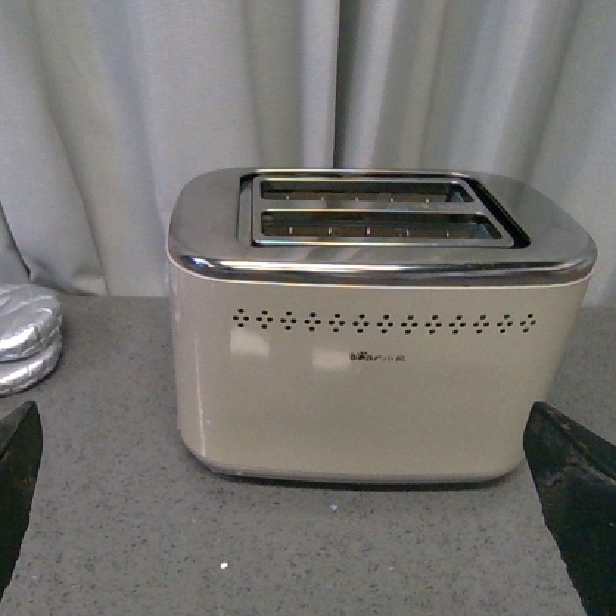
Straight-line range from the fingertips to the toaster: 236mm.
